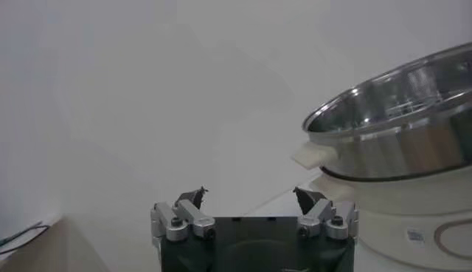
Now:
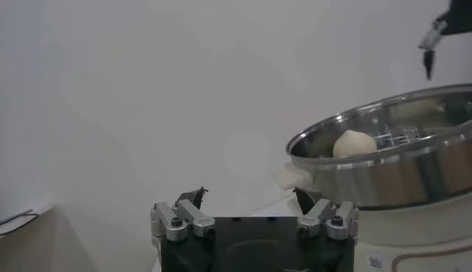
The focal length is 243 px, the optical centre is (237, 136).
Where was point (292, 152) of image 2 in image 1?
[309, 129]
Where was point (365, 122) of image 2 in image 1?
[383, 92]
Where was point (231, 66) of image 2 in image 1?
[231, 53]
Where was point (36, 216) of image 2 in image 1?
[47, 227]
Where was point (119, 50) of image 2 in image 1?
[114, 48]
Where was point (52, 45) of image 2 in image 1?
[44, 49]
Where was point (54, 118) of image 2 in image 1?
[53, 125]
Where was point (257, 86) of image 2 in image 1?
[259, 71]
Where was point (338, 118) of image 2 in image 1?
[354, 91]
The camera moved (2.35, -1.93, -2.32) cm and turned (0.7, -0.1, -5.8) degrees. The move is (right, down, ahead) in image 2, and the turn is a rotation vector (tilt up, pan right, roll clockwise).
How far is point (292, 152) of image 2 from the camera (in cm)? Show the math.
In image 1: (309, 129)
Lens distortion: small
With the camera's turn undone = (309, 129) rotated by (-0.7, 0.1, 5.8) degrees = (310, 139)
Disparity in x = 310 − 292 = 18 px
Pixels from centre = 310 − 237 = 73 px
Depth = (focal length × move right − pixels from centre × move ahead) / disparity = (243 × 2.35 − 73 × (-2.32)) / 18 = (571.05 − (-169.36)) / 18 = 740.41 / 18 = 41.1 cm
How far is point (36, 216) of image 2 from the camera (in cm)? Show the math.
In image 1: (47, 227)
Lens distortion: small
With the camera's turn undone = (47, 227) rotated by (-0.7, 0.1, 5.8) degrees = (39, 211)
Disparity in y = 211 − 216 = -5 px, too small to triangulate
Estimated depth ≈ 63.0 cm
